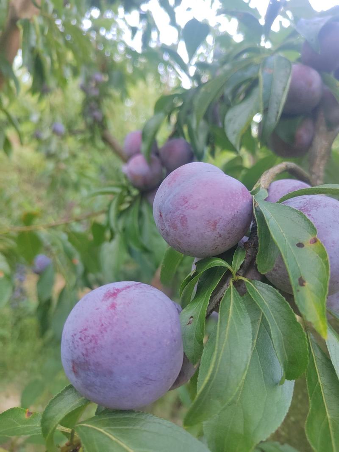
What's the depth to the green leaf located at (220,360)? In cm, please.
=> 21.3
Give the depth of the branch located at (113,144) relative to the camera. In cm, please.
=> 76.7
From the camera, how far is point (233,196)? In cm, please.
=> 24.6
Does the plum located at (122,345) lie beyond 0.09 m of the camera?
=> yes
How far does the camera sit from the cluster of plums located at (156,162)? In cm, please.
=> 48.5
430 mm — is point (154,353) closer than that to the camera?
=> yes
